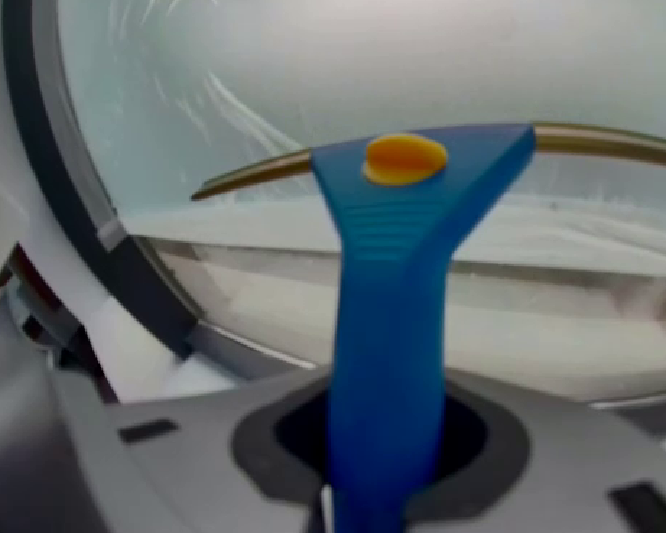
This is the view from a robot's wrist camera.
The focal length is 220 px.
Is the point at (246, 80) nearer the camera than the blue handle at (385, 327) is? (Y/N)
N
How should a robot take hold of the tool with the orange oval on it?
Grip it firmly around the straight part of its handle, keeping clear of the thin bars at the top.
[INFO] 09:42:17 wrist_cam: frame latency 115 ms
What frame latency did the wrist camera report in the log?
115 ms
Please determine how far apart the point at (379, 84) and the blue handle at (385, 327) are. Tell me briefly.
Straight line: 10.0 cm.
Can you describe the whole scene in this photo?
A blue tool with a flared top and an orange oval button stands upright in the foreground, with thin brownish bars extending from either side of its head. Grey parts with a dark opening surround its lower end. Behind it is a pale, cloudy surface with a curved dark rim on the left.
